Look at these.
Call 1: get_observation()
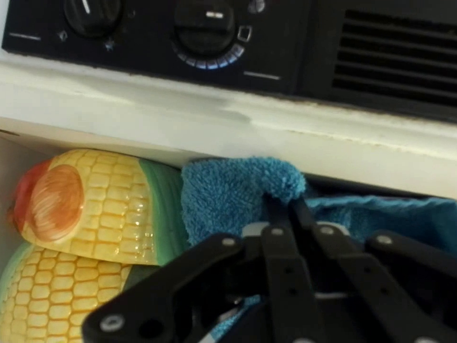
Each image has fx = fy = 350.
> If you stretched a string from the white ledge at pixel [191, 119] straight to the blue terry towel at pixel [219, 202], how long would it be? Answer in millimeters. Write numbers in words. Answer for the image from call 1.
forty-six millimetres
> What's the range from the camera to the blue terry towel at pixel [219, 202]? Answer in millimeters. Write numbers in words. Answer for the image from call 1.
one hundred seventy millimetres
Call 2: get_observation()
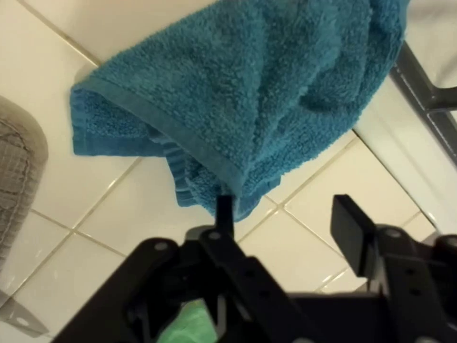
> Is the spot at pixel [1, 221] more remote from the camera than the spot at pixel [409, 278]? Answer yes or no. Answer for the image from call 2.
yes
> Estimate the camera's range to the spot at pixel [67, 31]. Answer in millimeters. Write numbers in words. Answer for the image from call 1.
one hundred fifty-four millimetres
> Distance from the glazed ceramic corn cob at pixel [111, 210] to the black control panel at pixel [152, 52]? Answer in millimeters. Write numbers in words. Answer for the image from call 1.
one hundred millimetres
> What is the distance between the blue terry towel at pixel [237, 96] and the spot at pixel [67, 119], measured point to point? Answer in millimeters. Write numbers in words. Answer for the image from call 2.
one hundred fifteen millimetres
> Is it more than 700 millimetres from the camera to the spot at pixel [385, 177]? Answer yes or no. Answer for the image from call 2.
no
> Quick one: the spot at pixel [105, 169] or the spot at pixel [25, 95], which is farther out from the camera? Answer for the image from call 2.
the spot at pixel [105, 169]
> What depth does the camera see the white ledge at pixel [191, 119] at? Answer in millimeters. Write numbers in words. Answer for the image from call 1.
one hundred seventy-nine millimetres
